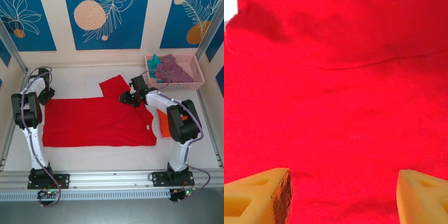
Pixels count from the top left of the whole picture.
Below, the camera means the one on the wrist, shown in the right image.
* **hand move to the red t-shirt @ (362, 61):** right: 1.0 centimetres, up: 1.9 centimetres, forward: 7.1 centimetres
